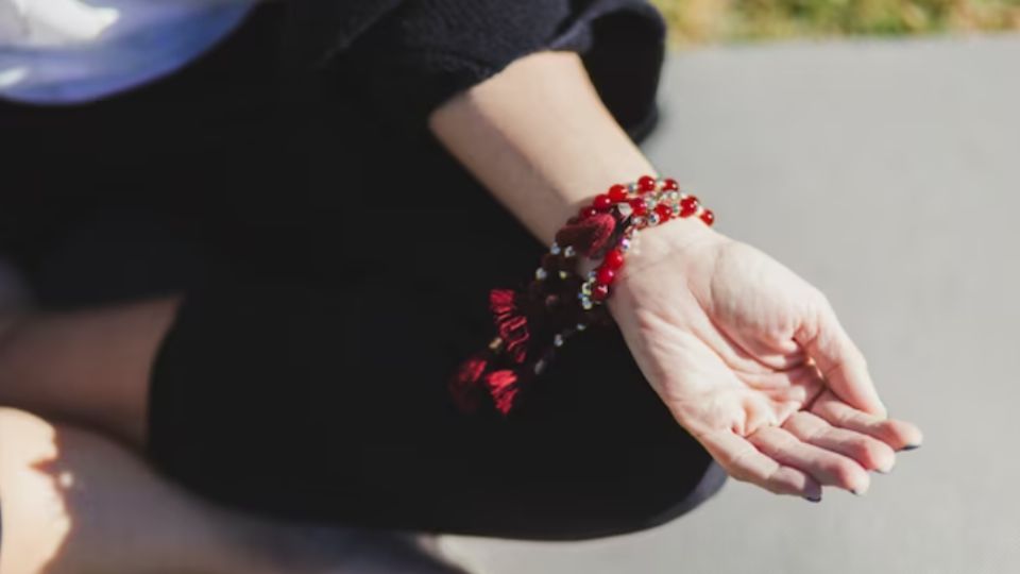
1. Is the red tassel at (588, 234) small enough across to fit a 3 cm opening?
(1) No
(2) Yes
2
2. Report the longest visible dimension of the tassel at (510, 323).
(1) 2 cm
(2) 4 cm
2
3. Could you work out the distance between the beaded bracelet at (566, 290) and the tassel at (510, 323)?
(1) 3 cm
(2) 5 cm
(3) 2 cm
1
